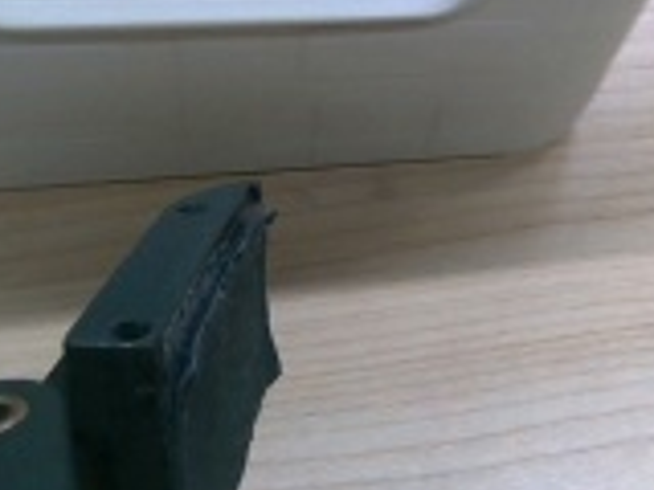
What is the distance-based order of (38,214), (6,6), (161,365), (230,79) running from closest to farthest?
(161,365) < (6,6) < (230,79) < (38,214)

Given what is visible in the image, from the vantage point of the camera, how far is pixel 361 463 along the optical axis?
15.6cm

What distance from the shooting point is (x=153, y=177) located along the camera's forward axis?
0.183 metres

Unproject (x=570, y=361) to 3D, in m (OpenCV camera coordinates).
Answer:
(0.047, 0.023, 0.170)

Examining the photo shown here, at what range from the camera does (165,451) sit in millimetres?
73

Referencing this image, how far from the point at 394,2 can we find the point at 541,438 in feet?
0.271

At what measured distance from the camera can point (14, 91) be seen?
15.4 centimetres

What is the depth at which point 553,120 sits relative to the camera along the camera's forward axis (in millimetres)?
189

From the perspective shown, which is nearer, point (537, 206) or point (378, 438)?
point (378, 438)

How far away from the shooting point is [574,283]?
0.180 m

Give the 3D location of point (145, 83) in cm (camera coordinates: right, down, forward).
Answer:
(-3.1, -2.8, 15.6)

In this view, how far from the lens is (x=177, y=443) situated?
74mm

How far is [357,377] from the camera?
0.165 metres

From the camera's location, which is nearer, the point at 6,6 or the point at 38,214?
the point at 6,6

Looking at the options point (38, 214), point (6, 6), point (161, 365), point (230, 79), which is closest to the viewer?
point (161, 365)

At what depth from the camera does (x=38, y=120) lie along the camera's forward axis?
6.37 inches

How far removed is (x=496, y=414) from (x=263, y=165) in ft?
0.224

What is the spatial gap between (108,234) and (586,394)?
0.097 m

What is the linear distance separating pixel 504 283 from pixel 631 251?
0.031 metres

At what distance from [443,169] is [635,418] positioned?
66 mm

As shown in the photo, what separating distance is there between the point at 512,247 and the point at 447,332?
0.026 m

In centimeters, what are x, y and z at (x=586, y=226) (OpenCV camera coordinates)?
(5.7, -0.4, 18.9)

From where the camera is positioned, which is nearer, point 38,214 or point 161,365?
point 161,365
